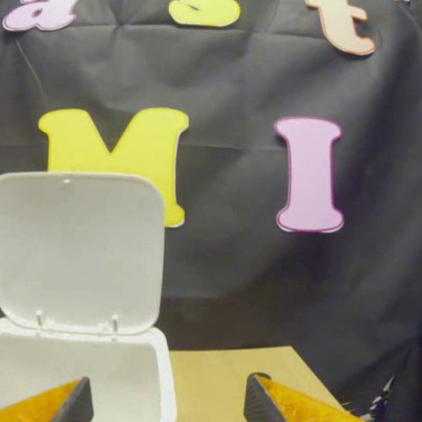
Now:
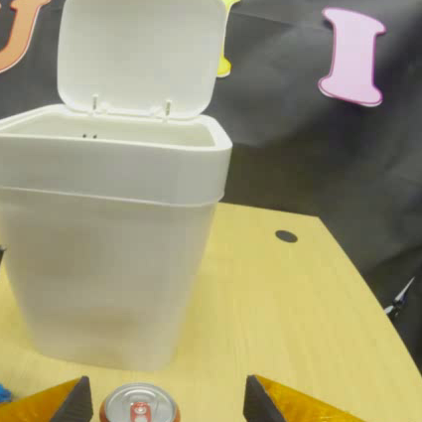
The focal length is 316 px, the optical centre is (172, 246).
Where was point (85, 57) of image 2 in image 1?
[18, 270]
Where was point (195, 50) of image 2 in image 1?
[134, 249]
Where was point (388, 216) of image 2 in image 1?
[361, 330]
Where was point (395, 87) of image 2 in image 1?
[356, 201]
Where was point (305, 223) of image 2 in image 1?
[277, 357]
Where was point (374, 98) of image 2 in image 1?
[335, 222]
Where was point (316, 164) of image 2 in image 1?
[281, 299]
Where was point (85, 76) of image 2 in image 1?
[22, 292]
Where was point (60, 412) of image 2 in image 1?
on the gripper
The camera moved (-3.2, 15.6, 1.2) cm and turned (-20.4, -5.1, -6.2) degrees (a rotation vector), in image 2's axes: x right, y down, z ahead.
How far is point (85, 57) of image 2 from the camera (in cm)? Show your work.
Match in image 1: (18, 270)
Lens distortion: too large to triangulate
Estimated depth ~ 30.0 cm
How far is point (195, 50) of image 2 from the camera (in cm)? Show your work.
Match in image 1: (134, 249)
Lens distortion: too large to triangulate
Estimated depth ~ 29.9 cm
